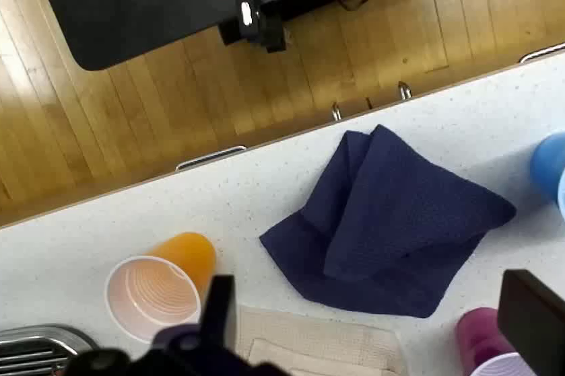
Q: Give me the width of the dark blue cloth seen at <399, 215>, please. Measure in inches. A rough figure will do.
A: 7in.
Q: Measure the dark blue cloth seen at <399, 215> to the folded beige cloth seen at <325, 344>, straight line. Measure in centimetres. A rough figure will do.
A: 19cm.
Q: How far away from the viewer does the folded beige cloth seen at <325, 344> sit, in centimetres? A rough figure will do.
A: 57cm.
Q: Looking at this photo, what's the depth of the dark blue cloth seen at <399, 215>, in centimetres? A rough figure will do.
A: 46cm.
